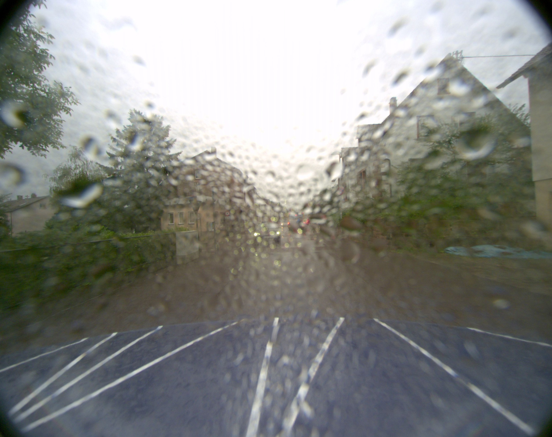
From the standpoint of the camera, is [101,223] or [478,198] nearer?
[478,198]

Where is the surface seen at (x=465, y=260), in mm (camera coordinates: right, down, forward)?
(6350, 1317, 6531)

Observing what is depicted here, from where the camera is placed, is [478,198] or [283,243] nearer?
[478,198]

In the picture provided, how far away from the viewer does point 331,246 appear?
1068 centimetres

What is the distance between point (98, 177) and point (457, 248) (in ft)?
147

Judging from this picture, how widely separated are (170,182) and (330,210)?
21.8 metres

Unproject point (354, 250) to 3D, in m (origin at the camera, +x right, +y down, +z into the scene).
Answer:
(3.70, 1.43, 9.26)

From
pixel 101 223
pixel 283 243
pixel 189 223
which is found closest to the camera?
pixel 283 243

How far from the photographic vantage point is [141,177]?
21.2 metres

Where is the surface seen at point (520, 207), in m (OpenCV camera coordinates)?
(9.49, -0.50, 7.56)

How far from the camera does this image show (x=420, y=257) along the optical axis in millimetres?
7212

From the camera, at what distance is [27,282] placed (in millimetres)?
2960

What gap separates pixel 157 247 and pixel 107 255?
6.17 ft

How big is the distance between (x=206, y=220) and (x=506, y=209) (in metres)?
21.5

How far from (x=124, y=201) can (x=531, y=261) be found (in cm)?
3028

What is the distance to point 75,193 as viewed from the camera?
96.6 feet

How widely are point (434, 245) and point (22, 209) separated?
192 feet

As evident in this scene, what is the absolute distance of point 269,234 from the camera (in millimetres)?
12181

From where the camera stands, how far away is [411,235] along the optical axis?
26.0 ft

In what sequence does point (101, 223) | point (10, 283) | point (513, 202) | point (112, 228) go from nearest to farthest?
1. point (10, 283)
2. point (513, 202)
3. point (112, 228)
4. point (101, 223)

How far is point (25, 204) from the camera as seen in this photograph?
1439 inches

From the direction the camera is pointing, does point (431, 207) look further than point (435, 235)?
Yes

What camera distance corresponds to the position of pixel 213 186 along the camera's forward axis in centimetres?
2667
